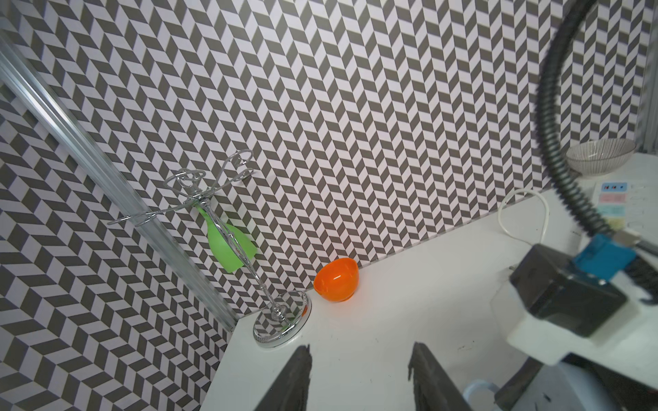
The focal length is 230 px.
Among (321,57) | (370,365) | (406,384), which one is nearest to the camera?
(406,384)

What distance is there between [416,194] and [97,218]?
2.199 feet

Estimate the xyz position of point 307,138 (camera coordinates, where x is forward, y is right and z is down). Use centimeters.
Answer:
(49.9, -7.7, -15.8)

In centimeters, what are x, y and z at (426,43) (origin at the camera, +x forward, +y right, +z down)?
(45.2, 16.3, -31.7)

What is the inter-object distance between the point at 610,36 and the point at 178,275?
1079mm

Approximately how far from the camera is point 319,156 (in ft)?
1.70

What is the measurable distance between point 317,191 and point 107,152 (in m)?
0.43

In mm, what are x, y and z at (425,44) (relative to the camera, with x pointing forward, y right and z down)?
(452, 161, -316)

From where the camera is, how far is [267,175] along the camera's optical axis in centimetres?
52.2

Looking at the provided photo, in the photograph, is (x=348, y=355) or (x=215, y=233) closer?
(x=348, y=355)

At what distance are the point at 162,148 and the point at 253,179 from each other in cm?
18.4

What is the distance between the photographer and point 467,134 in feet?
1.75

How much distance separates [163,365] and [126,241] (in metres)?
0.25

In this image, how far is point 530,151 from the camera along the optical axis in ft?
1.85

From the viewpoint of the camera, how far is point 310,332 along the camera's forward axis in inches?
19.74

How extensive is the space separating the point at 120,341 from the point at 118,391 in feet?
0.23

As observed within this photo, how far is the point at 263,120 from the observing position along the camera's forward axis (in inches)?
18.73

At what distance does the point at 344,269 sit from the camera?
56.8cm

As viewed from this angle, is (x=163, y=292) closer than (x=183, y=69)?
No

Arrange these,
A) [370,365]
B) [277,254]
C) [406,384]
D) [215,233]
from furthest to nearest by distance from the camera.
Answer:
[277,254] > [215,233] > [370,365] > [406,384]

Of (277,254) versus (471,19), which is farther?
(277,254)

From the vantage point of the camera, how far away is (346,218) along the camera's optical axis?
0.58 meters

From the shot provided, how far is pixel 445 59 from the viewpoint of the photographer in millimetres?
467
